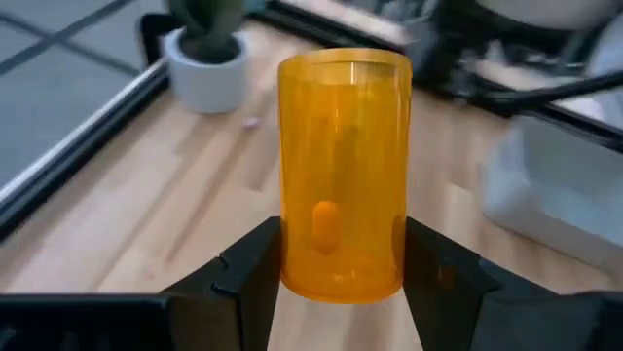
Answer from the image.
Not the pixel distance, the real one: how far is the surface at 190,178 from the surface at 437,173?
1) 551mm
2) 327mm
2
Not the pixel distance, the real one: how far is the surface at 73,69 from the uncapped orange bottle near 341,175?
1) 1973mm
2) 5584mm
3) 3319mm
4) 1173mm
1
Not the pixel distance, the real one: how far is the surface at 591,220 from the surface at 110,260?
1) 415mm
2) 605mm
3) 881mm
2
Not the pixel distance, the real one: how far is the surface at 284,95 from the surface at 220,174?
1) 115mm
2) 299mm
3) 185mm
2
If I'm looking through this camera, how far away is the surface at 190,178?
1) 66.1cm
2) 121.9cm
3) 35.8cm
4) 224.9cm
3
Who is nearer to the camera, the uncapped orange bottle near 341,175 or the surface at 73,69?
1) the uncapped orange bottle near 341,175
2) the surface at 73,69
1
